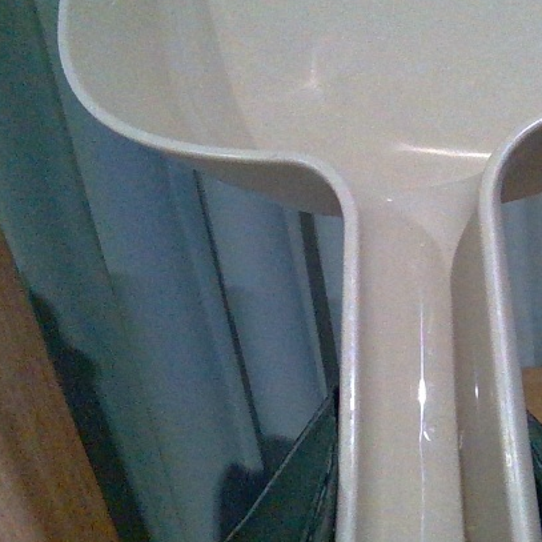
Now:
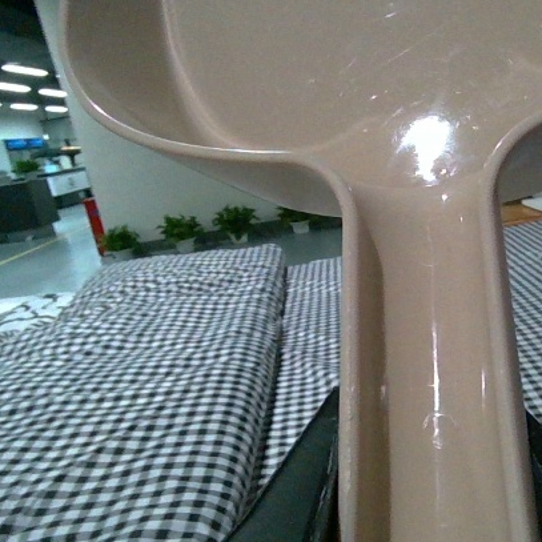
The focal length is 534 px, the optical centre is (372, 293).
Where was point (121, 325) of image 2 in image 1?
hidden
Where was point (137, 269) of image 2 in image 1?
hidden
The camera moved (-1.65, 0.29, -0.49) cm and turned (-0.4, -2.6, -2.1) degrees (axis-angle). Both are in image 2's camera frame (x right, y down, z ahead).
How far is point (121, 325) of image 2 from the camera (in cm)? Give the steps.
Same point in image 1: hidden, so can't triangulate
Depth by eye ≈ 94.8 cm
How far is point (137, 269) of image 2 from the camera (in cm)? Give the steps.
Same point in image 1: hidden, so can't triangulate
Depth by eye ≈ 134.8 cm
